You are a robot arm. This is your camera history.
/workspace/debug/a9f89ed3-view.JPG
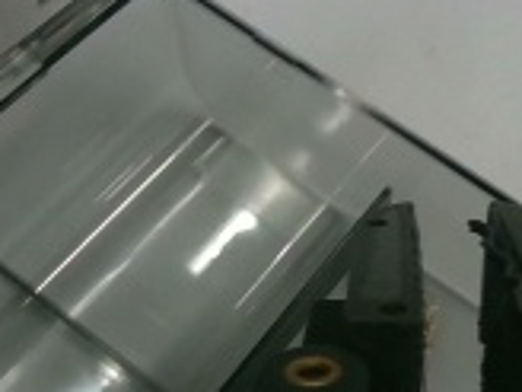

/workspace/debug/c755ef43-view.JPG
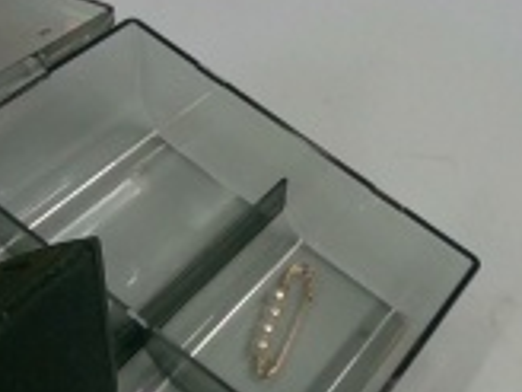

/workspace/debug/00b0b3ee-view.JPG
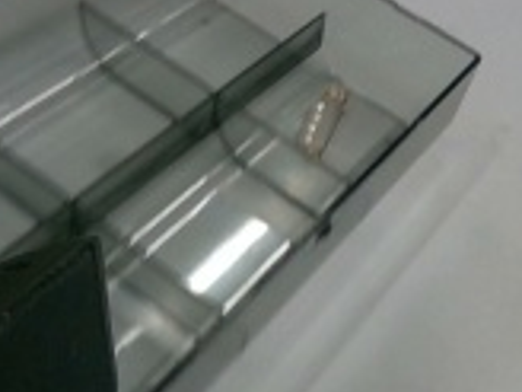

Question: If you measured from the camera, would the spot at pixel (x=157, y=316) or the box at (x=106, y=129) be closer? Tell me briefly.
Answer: The spot at pixel (x=157, y=316), I think.

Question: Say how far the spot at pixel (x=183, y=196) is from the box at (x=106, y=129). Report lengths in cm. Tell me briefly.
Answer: 3.7 cm

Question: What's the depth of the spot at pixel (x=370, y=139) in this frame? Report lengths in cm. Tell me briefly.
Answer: About 25.7 cm.

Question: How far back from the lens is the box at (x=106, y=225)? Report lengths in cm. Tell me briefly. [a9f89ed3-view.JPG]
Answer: It's 17.1 cm away.

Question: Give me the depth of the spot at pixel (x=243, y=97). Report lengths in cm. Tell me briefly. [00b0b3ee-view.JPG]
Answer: Roughly 25.4 cm.

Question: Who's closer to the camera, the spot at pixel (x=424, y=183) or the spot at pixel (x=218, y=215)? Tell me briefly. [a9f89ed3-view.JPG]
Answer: Should be the spot at pixel (x=424, y=183).

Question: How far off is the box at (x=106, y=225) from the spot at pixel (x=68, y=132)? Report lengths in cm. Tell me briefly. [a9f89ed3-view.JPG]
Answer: roughly 2.4 cm

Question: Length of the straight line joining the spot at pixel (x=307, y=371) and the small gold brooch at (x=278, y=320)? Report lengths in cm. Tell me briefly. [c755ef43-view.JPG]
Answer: About 1.8 cm, straight-line.

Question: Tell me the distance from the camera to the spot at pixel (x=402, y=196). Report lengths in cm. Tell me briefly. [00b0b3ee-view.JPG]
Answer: I'd estimate 24.6 cm.

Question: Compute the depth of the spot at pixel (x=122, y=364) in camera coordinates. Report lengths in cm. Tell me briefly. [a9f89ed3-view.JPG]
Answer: About 15.4 cm.

